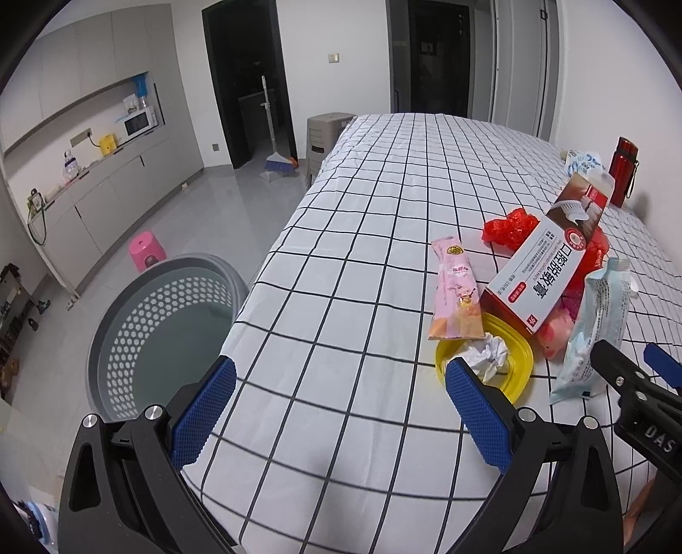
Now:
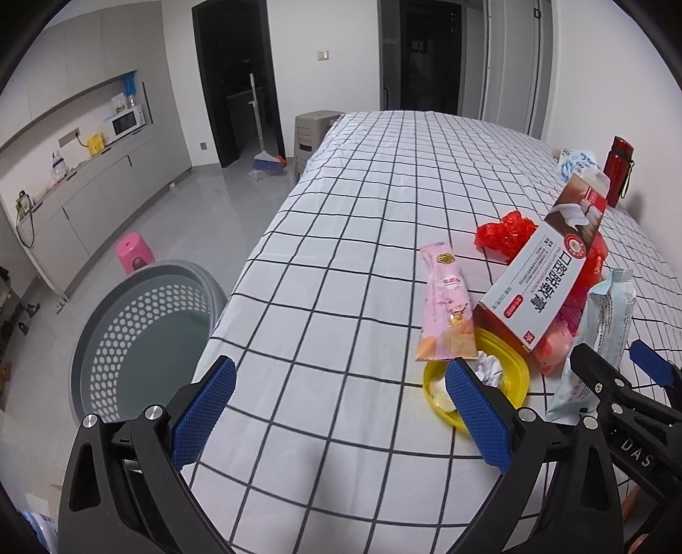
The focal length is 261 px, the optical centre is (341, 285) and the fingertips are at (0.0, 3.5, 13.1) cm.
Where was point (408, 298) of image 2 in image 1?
[421, 287]
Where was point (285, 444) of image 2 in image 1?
[305, 419]
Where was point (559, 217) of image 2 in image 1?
[560, 212]
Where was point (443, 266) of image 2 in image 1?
[453, 257]
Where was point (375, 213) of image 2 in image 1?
[389, 210]
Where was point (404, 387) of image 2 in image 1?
[417, 366]
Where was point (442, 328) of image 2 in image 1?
[452, 310]
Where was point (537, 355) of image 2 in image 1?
[540, 338]
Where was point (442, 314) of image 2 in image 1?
[452, 298]
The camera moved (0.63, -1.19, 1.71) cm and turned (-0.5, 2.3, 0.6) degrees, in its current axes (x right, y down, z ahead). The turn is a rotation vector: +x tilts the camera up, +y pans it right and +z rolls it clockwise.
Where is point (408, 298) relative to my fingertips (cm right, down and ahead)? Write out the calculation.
In image 1: (421, 287)
Lens distortion: small
With the camera's turn undone = (421, 287) rotated by (0.5, -2.3, -0.6) degrees = (410, 284)
Disparity in y = 284 − 298 = -14 px
Pixels from centre = 284 − 285 = -1 px
Depth = (focal length × move down − pixels from centre × move ahead) / disparity = (261 × (-1.19) − (-1) × 1.71) / (-14) = (-310.59 − (-1.71)) / (-14) = -308.88 / (-14) = 22.1 cm
Right of the camera ≈ 5.8 cm
Down from the camera ≈ 1.2 cm
From the fingertips = (right, down, depth) − fingertips = (5.8, 1.2, 22.1) − (0.0, 3.5, 13.1) = (5.8, -2.3, 9.0) cm
Between the fingers? no
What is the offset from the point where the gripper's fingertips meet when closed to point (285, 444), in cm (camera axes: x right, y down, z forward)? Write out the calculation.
In image 1: (305, 419)
Lens distortion: too large to triangulate
Estimated depth ≈ 13.8 cm
Right of the camera ≈ -3.5 cm
Down from the camera ≈ 9.9 cm
From the fingertips = (right, down, depth) − fingertips = (-3.5, 9.9, 13.8) − (0.0, 3.5, 13.1) = (-3.5, 6.4, 0.7) cm
Between the fingers? no
